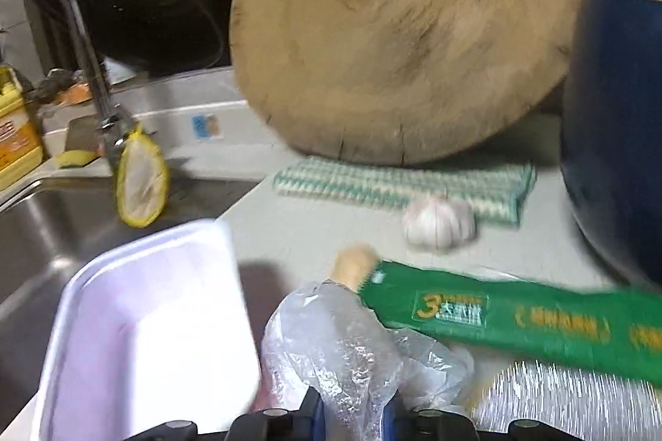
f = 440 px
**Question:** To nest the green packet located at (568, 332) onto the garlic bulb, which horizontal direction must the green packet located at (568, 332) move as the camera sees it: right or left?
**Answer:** left

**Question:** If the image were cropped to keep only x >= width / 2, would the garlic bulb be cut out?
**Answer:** no

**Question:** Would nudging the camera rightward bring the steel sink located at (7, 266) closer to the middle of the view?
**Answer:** no

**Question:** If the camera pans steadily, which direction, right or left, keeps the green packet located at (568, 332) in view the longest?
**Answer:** right

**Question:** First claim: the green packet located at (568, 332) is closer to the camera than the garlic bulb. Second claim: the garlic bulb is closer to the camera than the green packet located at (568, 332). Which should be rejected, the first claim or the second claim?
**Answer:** the second claim

